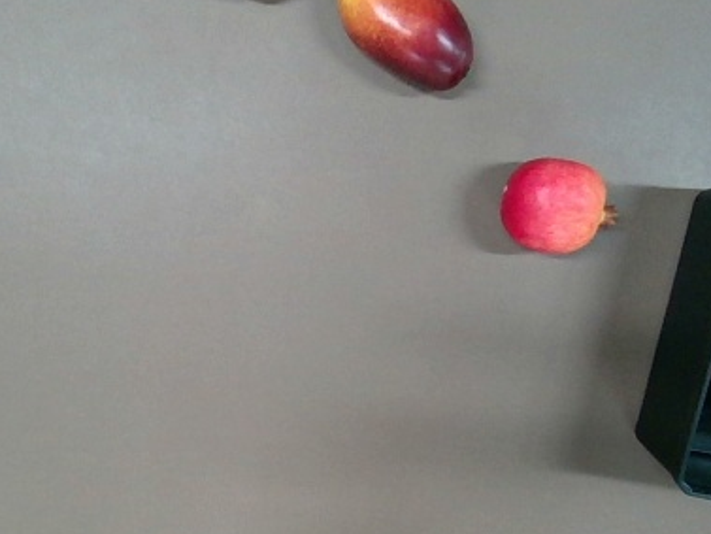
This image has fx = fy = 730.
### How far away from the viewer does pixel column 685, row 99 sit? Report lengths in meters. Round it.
Estimated at 0.63 meters.

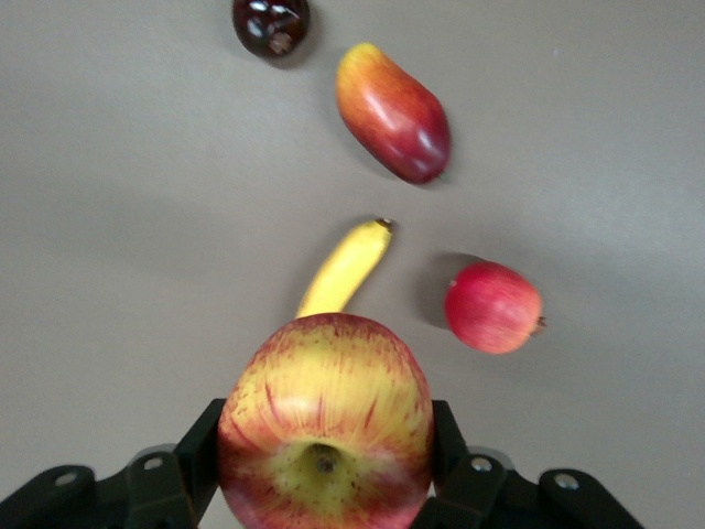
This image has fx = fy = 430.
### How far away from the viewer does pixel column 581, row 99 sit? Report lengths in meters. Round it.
Estimated at 0.36 meters.

